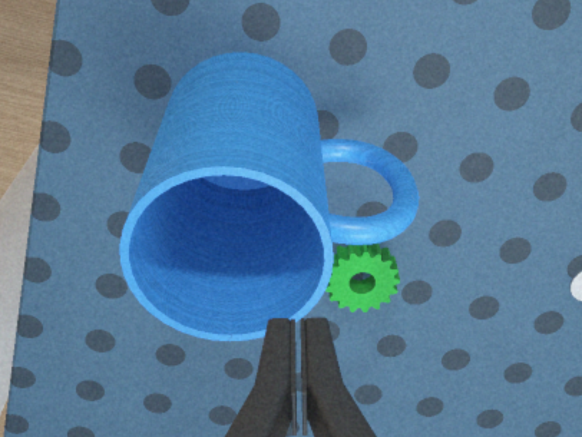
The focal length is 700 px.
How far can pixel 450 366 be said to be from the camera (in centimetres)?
41.0

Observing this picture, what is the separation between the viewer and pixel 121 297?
380 mm

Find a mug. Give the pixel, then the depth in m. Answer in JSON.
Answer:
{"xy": [241, 227], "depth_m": 0.312}

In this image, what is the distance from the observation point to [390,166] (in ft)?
0.936

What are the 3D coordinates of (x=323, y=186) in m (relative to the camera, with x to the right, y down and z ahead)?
(0.012, -0.011, 0.252)

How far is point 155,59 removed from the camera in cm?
30.9

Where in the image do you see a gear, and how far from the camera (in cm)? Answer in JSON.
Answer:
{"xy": [367, 287], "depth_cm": 36.9}

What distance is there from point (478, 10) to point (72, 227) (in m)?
0.221

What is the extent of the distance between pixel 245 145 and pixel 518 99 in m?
0.155

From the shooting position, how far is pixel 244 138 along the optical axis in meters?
0.234

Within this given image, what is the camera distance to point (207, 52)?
308 mm

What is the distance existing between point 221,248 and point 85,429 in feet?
0.670

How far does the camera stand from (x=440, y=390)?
420 millimetres

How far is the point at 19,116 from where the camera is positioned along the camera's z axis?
3.922 feet

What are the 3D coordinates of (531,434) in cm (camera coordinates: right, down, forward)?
(15.1, 13.6, 44.2)
